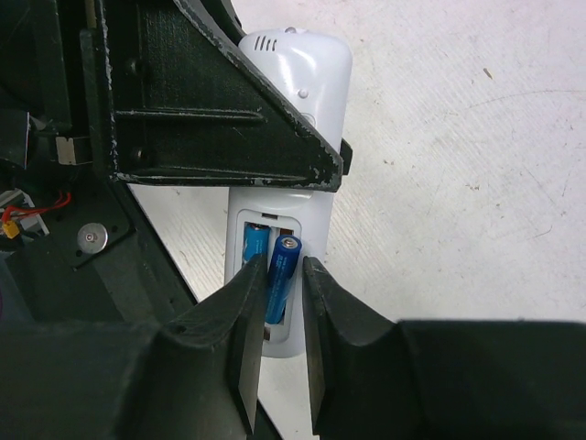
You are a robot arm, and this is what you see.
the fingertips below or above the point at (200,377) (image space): Above.
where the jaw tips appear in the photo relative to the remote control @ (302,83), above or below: Below.
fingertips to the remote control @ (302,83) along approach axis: 3.7 cm.
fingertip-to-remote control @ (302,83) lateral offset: Right by 0.7 cm.
